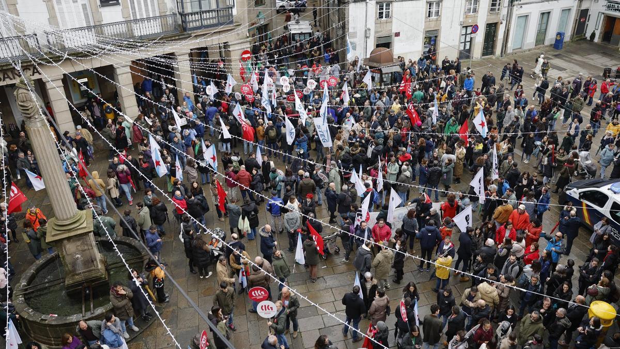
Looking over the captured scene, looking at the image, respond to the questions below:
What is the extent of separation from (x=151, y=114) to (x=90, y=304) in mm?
12999

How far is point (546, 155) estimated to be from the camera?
16.8m

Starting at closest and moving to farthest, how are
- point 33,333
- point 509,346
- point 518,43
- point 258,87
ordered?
point 509,346, point 33,333, point 258,87, point 518,43

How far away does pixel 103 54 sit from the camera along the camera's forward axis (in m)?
22.0

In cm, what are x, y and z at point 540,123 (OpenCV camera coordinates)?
(867, -191, 1839)

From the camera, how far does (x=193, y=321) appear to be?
11875 mm

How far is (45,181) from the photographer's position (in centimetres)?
1085

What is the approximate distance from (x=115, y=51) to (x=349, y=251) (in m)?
15.0

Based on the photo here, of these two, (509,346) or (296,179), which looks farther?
(296,179)

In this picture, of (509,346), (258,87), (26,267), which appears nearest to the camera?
(509,346)

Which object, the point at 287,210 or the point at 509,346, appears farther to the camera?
the point at 287,210

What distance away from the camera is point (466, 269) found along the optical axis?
1288cm

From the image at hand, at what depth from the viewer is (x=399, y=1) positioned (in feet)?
97.2

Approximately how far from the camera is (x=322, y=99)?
2242 centimetres

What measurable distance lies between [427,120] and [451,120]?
0.92 m

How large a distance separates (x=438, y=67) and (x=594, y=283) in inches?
717

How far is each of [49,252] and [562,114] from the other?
21725mm

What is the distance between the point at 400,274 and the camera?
12625 millimetres

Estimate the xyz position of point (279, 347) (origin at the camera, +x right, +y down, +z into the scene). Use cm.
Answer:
(-63, 354, 1002)

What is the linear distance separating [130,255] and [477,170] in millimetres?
11244

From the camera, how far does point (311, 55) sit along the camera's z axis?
31.7 metres

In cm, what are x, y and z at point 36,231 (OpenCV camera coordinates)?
(-779, 162, 1391)

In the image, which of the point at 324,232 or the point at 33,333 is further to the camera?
the point at 324,232
